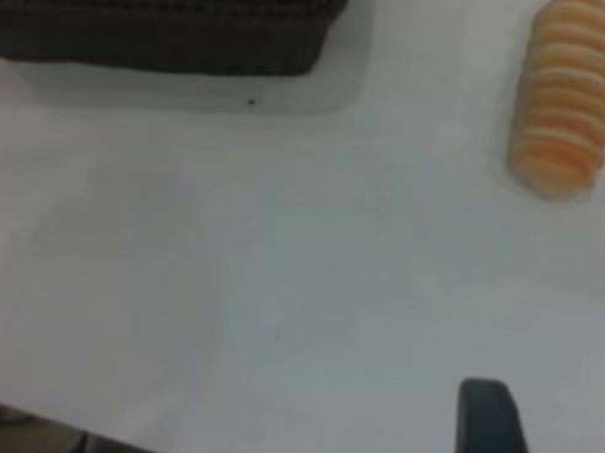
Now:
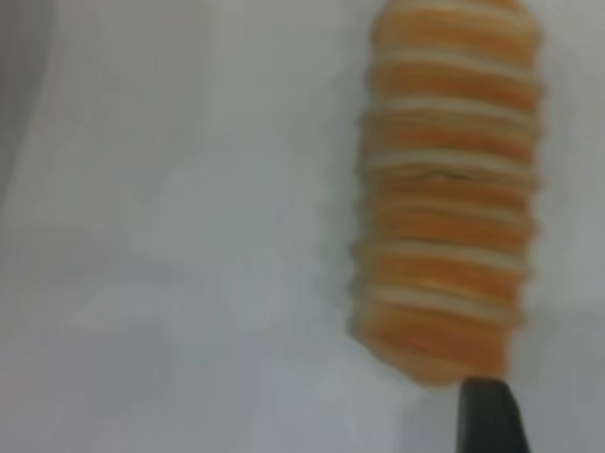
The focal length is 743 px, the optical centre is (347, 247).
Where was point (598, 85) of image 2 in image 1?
out of view
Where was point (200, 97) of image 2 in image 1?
[430, 51]
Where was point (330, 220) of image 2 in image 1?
[497, 117]
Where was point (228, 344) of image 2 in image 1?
[435, 171]
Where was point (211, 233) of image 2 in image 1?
[430, 116]
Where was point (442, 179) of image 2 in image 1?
[569, 81]
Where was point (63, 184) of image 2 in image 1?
[352, 85]
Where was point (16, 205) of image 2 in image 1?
[327, 92]
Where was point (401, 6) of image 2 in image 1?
[552, 5]
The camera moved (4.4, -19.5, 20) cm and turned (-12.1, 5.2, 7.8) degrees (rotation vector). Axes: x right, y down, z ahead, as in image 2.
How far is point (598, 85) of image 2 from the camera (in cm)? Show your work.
In image 1: out of view, so can't triangulate
Depth by eye ≈ 29.7 cm
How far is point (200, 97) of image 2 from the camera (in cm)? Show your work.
In image 1: (430, 51)
Lens distortion: small
With the camera's turn undone = (430, 51) rotated by (12.1, -5.2, -7.8) degrees = (326, -134)
Disparity in y = -134 - 97 = -231 px
Pixels from centre = -134 - 247 = -381 px
Depth = (focal length × move down - pixels from centre × move ahead) / disparity = (743 × (-19.5) - (-381) × 20) / (-231) = (-14488.5 - (-7620)) / (-231) = -6868.5 / (-231) = 29.7 cm
